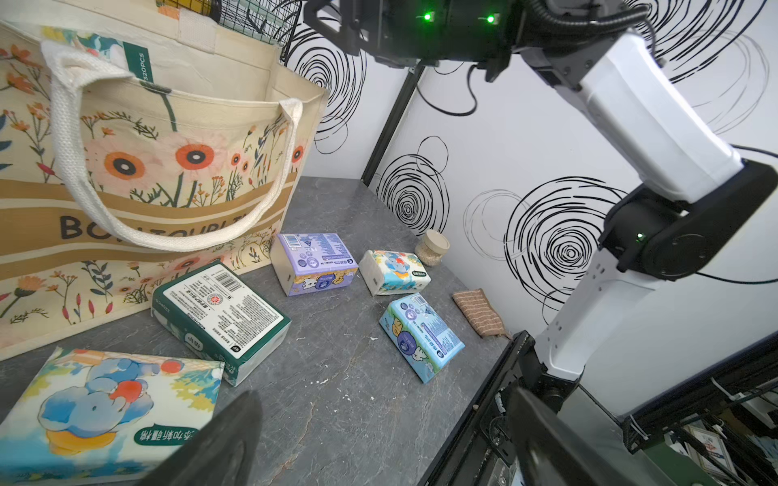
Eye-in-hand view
In Hebrew reading order, which of the purple pack or the handle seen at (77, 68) would be read last? The handle.
If a scanner read this picture from top to bottom, which of the handle or the purple pack would get scanned last? The purple pack.
Suppose the photo is turned upside down. Does the handle end up nearer the bottom than the purple pack? Yes.
If arms enter from the left and right edges of the photo and the nearer arm always does the grasp, should the right arm take the handle? No.
